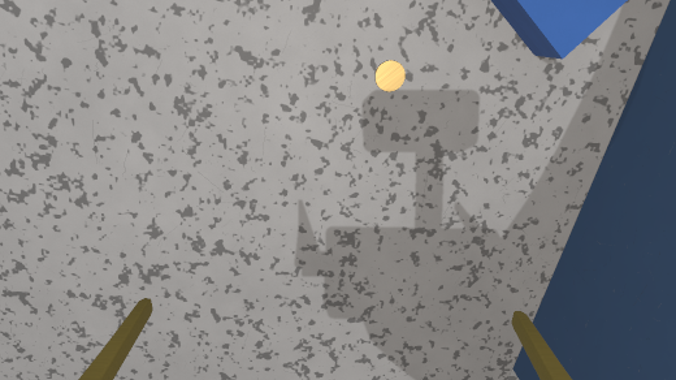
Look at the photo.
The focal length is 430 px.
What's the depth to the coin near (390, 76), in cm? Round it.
Looks like 31 cm.
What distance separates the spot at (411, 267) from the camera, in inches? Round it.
14 in.
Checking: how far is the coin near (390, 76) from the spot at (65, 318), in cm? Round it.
Somewhere around 34 cm.
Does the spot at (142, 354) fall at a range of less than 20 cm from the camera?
No
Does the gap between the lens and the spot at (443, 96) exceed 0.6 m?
No
